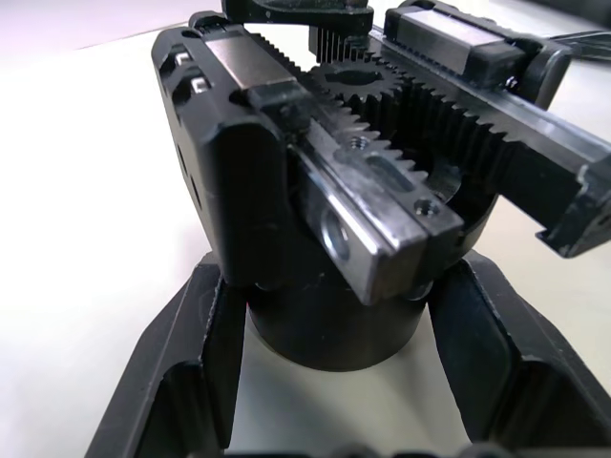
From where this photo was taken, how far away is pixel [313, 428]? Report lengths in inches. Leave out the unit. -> 3
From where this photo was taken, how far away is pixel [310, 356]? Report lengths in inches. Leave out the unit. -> 3
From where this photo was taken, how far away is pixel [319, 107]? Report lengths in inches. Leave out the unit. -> 2
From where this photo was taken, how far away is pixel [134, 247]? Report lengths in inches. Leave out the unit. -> 5
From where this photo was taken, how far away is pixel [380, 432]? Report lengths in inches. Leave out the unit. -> 3
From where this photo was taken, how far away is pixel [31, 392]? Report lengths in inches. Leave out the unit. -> 3
